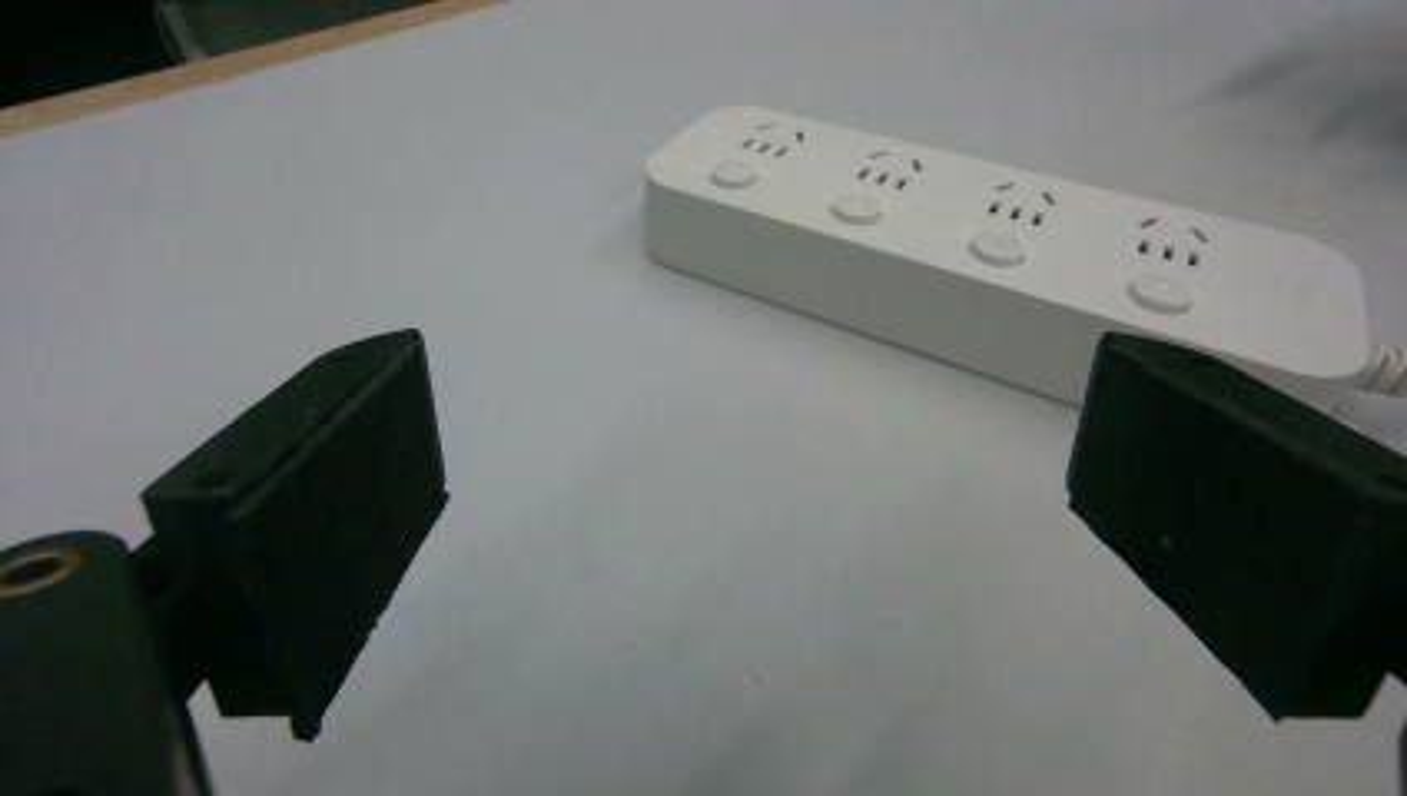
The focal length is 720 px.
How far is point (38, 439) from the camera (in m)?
0.197
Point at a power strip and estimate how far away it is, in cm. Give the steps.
Pixel: (980, 260)
Endpoints: (648, 192), (1365, 362)
Size in the image = √((1365 − 648)² + (362 − 192)²) = 737 px
Real size ≈ 19.4 cm
Depth = focal length × real size / size in the image = 720 × 19.4 / 737 = 19.0 cm
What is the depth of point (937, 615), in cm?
15.7
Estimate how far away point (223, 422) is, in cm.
20.0
